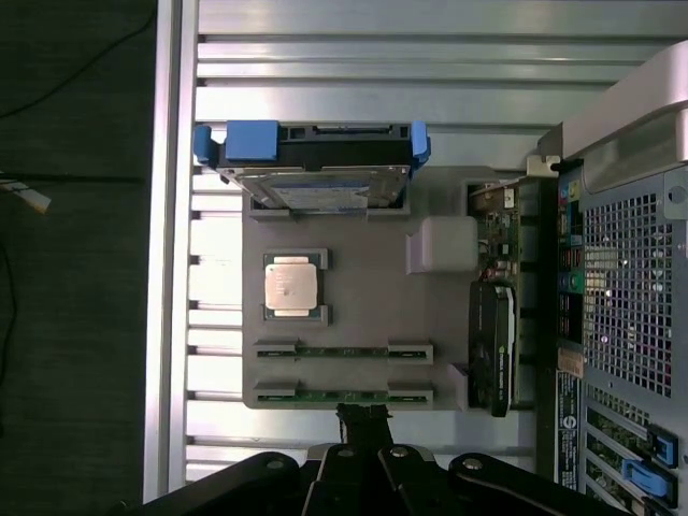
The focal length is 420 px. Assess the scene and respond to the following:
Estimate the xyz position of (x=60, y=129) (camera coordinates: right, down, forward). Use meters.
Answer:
(-0.855, -0.404, 1.267)

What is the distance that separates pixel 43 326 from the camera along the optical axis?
1.244m

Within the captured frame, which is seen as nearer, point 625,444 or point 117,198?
point 625,444

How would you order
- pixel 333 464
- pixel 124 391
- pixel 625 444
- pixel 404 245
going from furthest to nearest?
pixel 124 391, pixel 404 245, pixel 625 444, pixel 333 464

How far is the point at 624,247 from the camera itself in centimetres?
25.9

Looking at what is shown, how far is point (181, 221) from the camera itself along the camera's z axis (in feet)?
1.230

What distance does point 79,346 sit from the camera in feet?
4.047

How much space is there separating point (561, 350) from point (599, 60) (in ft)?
0.826

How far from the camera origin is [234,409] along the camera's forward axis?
369mm

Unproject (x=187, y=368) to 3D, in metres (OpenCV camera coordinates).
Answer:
(-0.138, 0.093, 0.373)

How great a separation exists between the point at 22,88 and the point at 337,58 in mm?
1378

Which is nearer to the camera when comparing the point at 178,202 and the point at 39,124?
the point at 178,202

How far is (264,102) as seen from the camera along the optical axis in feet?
1.228

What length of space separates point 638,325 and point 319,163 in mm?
206

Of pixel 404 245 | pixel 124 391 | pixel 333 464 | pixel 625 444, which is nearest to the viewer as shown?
pixel 333 464

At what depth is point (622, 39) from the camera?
36.2 centimetres

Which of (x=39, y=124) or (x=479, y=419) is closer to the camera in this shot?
(x=479, y=419)

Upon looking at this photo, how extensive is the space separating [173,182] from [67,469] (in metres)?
1.266

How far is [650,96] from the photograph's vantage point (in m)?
0.214

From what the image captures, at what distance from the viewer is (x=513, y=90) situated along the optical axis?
36.6 cm

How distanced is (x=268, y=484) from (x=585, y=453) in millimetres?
333

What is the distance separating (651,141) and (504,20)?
19.7 centimetres

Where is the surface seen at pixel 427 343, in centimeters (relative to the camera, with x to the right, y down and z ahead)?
(6.9, 6.6, 34.6)
